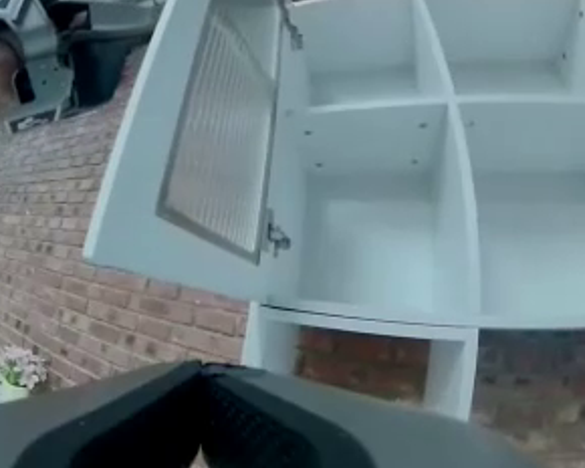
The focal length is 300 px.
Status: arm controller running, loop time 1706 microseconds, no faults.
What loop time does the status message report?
1706 microseconds
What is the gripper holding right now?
Nothing that can be seen.
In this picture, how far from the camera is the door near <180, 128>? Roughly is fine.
9 inches
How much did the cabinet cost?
Can't tell from the photo.
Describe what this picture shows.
A pale cabinet with empty compartments and an open door with a ribbed panel stands against a brick-patterned surface, with a dark gripper at the bottom and some flowers at the lower left.
